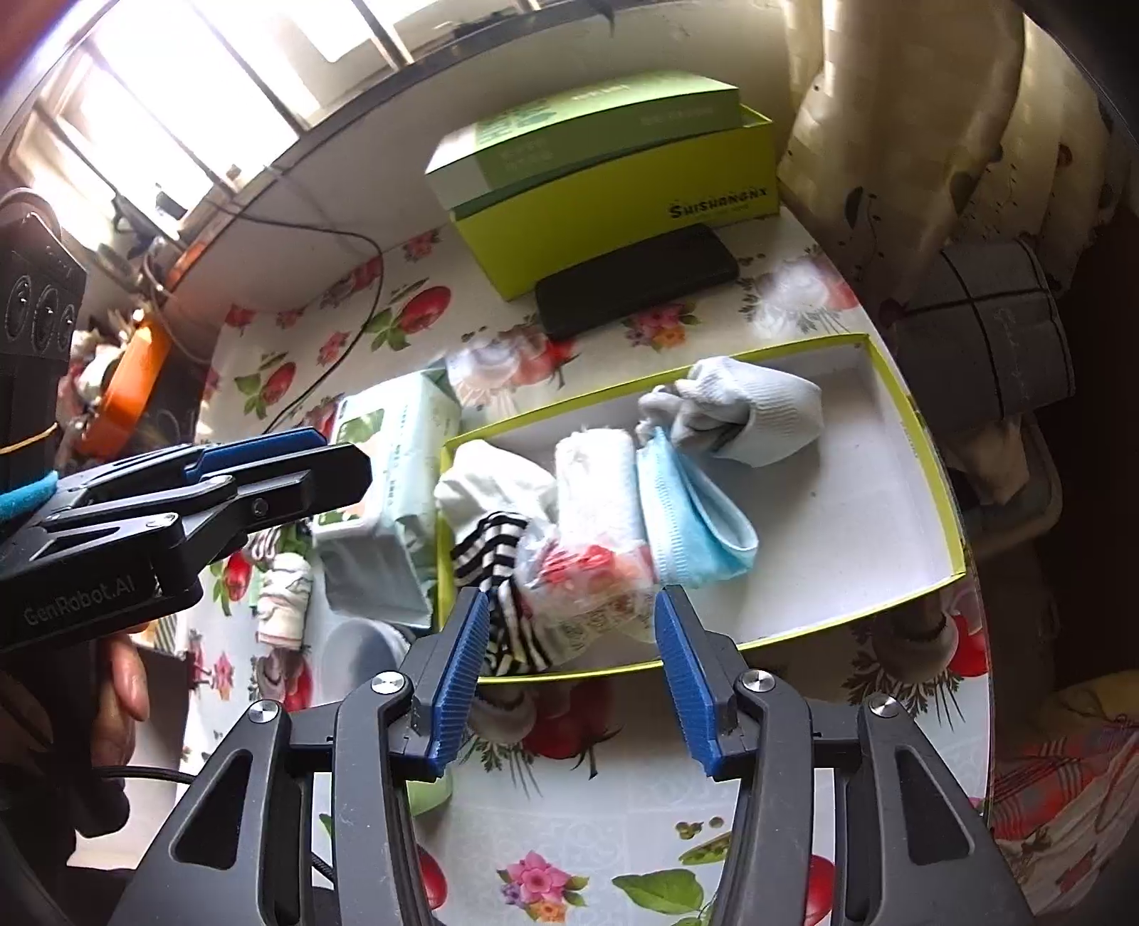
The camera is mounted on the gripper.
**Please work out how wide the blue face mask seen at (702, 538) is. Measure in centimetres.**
It measures about 4.2 cm.

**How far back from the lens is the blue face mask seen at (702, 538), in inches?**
7.9 in or so.

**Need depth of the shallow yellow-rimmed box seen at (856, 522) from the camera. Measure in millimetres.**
Approximately 204 mm.

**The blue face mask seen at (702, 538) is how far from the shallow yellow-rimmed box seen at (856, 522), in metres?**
Roughly 0.095 m in a straight line.

